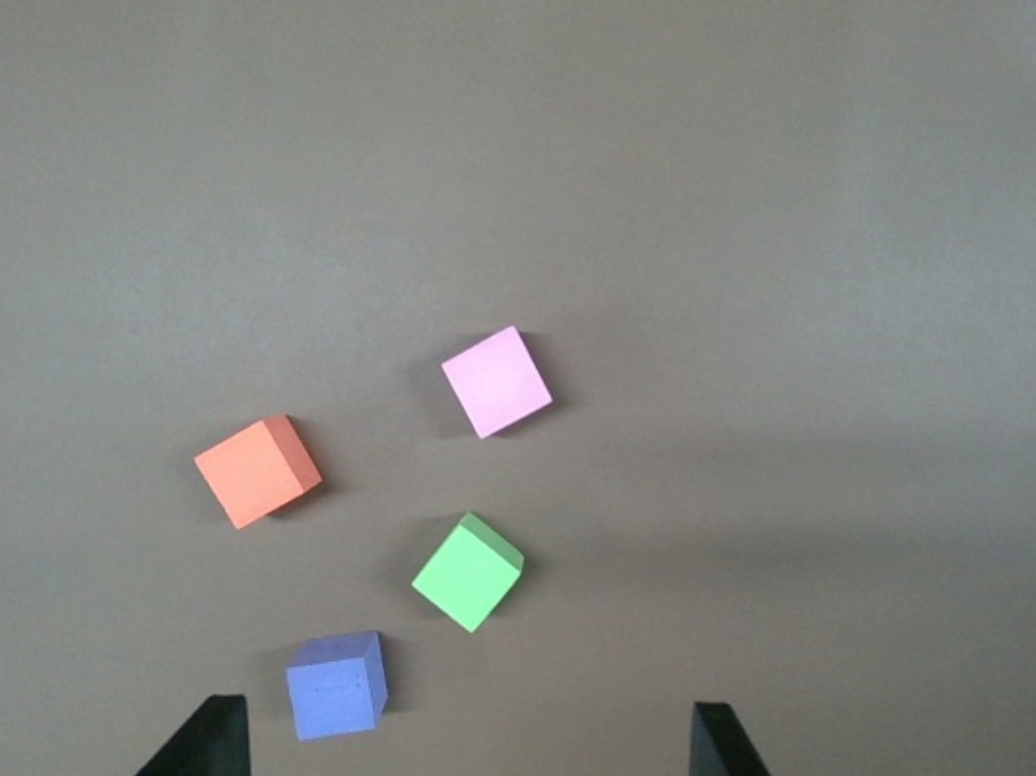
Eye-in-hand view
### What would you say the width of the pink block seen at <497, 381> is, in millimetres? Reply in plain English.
The physical width of the pink block seen at <497, 381> comes out to 59 mm.

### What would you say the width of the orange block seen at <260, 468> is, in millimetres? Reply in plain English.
The physical width of the orange block seen at <260, 468> comes out to 75 mm.

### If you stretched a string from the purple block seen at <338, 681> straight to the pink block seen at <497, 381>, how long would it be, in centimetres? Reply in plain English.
distance from the purple block seen at <338, 681> to the pink block seen at <497, 381> is roughly 26.2 cm

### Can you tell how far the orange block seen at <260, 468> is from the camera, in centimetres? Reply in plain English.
Relative to the camera, the orange block seen at <260, 468> sits at a depth of 55.7 cm.

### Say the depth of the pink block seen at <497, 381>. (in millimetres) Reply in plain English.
Measured from the camera, the pink block seen at <497, 381> is 546 mm away.

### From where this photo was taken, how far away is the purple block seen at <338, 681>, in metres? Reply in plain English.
The camera sees the purple block seen at <338, 681> at a depth of 0.578 m.

